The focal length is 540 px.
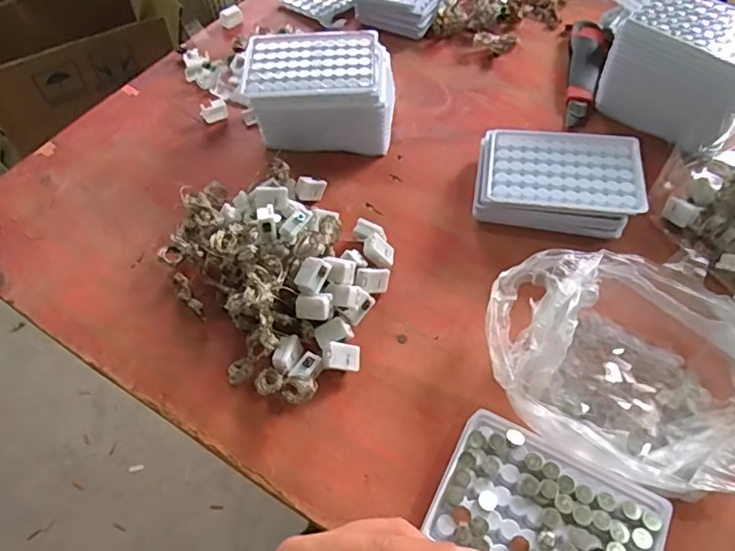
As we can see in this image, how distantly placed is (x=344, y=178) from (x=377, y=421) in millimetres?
245

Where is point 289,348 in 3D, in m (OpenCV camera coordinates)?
(-0.058, 0.055, 0.407)

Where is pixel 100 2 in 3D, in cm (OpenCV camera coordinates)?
(-62.9, -64.4, 127.7)

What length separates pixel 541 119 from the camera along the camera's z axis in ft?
1.909

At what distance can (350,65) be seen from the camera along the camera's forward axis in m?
0.521

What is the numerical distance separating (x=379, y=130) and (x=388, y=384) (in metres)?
0.255

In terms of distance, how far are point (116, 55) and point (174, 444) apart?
31.32 inches

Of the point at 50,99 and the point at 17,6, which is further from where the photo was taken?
the point at 17,6

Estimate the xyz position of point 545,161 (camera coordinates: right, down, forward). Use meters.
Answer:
(0.162, -0.103, 0.491)

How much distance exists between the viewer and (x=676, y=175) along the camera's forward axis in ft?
1.648

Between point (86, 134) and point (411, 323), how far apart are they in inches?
16.09

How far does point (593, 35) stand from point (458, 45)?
0.159 meters

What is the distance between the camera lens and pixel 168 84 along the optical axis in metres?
0.629

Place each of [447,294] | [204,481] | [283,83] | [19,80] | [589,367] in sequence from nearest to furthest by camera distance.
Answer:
[589,367] → [447,294] → [283,83] → [204,481] → [19,80]

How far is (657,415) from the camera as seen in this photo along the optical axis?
38.7 centimetres

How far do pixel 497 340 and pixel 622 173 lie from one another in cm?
20.8

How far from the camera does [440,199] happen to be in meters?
0.520

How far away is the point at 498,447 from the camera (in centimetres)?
35.8

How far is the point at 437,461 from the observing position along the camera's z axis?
0.376 meters

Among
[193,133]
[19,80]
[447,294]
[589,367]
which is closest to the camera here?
[589,367]

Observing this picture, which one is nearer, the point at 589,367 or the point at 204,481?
the point at 589,367

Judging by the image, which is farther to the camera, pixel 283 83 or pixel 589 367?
pixel 283 83

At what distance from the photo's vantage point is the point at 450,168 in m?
0.542
